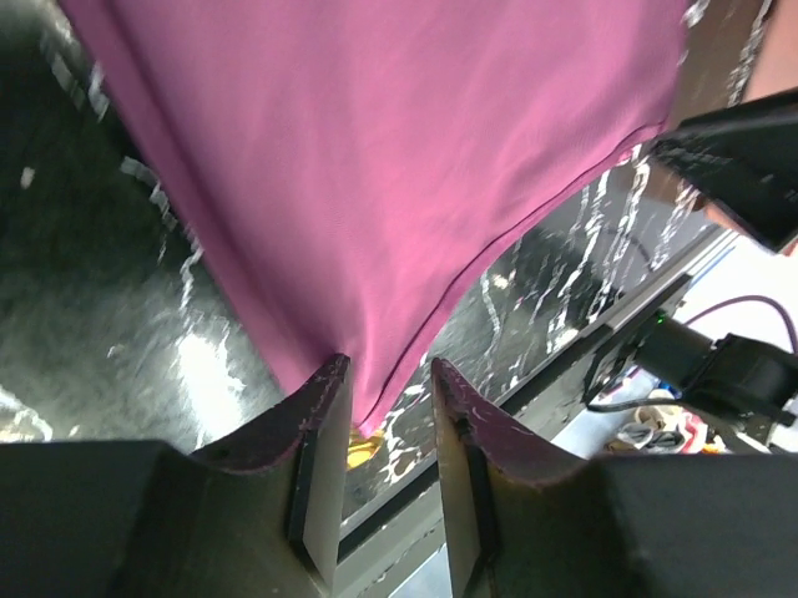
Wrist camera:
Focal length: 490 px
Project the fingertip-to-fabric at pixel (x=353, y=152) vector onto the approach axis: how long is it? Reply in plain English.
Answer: I'd say 1.7 inches.
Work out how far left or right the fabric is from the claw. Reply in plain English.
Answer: Probably 0.5 inches left.
